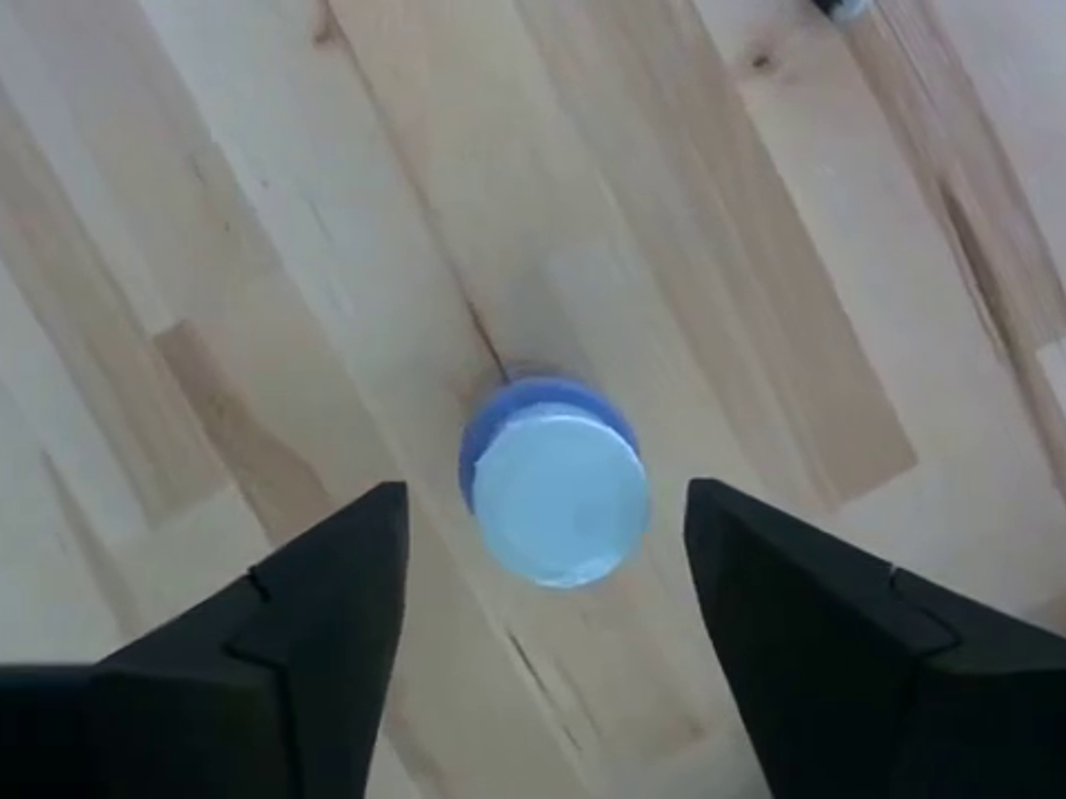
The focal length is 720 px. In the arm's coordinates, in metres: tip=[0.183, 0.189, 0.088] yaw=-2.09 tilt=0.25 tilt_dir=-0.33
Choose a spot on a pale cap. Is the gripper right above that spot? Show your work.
Pale cap: pixel (551, 493)
Spot straight below the gripper: (561, 512)
Error right in the image ≈ -0.001 m
Error up in the image ≈ 0.003 m
Image right, in the arm's axes = (cos(yaw), sin(yaw)) = (cos(-2.09), sin(-2.09)) = (-0.496, -0.868)
Image up, in the arm's axes = (-sin(yaw), cos(yaw)) = (0.868, -0.496)
Move = error right * image right + error up * image up = -0.001 * (-0.496, -0.868) + 0.003 * (0.868, -0.496) = (0.003, -0.001) m
Target = tip + move = (0.183, 0.189) + (0.003, -0.001) = (0.186, 0.188) m
Length of the move = sqrt(0.003^2 + (-0.001)^2) = 0.003 m
Lined up (within 0.02 m)? 0.003 < 0.02, so yes
